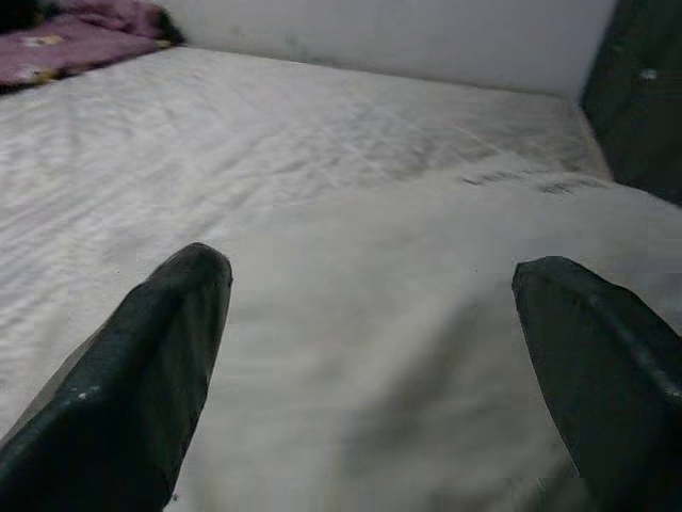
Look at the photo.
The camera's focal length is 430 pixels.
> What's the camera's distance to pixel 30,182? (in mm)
About 668 millimetres from the camera.
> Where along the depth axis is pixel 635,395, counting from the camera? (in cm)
Its depth is about 6.3 centimetres.
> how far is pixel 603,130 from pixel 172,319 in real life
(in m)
Straight line: 1.035 metres.
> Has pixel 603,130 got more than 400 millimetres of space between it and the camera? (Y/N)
Y
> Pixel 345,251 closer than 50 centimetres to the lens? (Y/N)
Y
